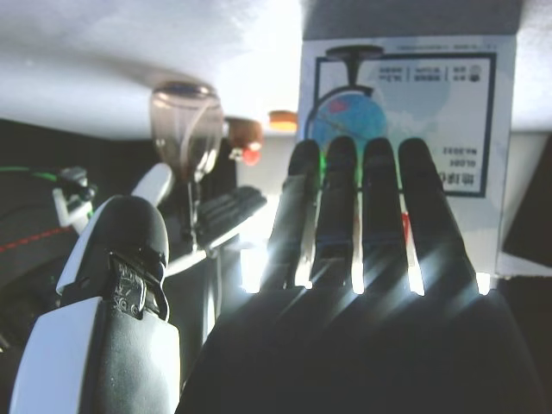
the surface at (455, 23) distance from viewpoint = 174 mm.
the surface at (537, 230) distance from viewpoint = 545 mm.
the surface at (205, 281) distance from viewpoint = 697 mm.
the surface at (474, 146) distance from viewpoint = 188 mm.
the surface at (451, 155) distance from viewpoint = 192 mm.
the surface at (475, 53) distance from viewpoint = 184 mm.
